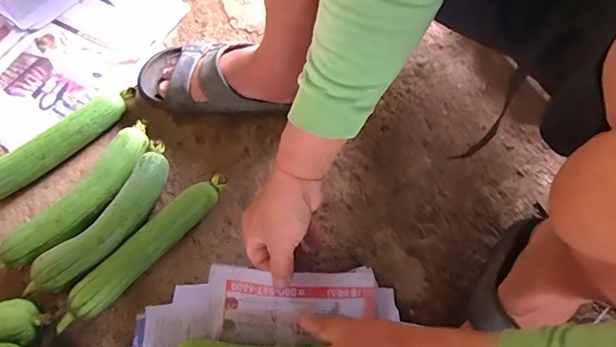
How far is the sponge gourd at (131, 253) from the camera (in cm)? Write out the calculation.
Endpoints: (56, 328), (221, 180)
Actual size ~ 28.0 cm
Size in the image = sqrt((221 - 56)**2 + (328 - 180)**2) = 222 px
Focal length ~ 420 px
Depth = focal length * actual size / size in the image = 420 * 28.0 / 222 = 53.0 cm
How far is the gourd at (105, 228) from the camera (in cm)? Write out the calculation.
Endpoints: (164, 155), (25, 295)
Actual size ~ 25.4 cm
Size in the image = sqrt((164 - 25)**2 + (295 - 155)**2) = 197 px
Depth = focal length * actual size / size in the image = 420 * 25.4 / 197 = 54.2 cm
